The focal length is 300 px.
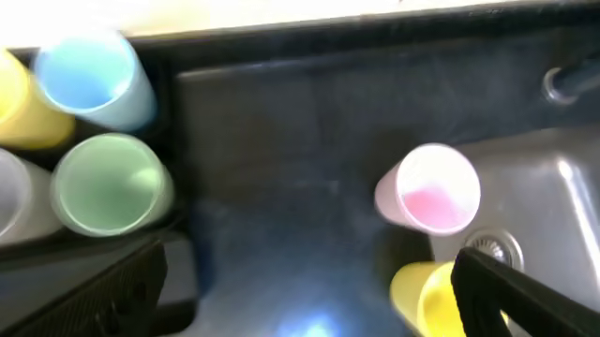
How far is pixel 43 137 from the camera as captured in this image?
0.26 meters

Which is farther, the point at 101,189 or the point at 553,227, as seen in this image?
the point at 553,227

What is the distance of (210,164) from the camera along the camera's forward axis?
0.32m

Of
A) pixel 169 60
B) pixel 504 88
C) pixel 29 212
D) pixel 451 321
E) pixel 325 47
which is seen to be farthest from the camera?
pixel 504 88

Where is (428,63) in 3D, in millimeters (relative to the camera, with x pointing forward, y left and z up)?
(392, -176, 138)

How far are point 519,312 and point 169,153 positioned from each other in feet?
1.01

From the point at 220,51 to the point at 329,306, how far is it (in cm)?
28.6

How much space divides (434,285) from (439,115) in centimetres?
21.8

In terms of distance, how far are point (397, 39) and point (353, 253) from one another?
256 millimetres

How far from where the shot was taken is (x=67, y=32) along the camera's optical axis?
0.806 ft

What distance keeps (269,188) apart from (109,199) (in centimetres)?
14.8

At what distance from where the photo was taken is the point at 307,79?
0.36m

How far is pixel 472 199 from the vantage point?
0.26 meters

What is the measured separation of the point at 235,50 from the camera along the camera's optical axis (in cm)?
31.9

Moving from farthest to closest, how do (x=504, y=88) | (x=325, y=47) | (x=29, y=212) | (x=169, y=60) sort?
1. (x=504, y=88)
2. (x=325, y=47)
3. (x=169, y=60)
4. (x=29, y=212)

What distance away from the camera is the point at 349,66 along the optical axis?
36.9 centimetres

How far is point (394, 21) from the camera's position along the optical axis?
336 millimetres

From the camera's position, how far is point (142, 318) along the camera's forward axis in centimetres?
9.2

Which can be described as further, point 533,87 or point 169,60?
point 533,87

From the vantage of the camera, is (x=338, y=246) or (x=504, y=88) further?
(x=504, y=88)

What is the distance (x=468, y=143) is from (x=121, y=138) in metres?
0.38

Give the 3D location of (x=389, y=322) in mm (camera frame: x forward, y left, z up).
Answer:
(313, -100, -159)

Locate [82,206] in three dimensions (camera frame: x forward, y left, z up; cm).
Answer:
(23.0, 16.0, -2.8)
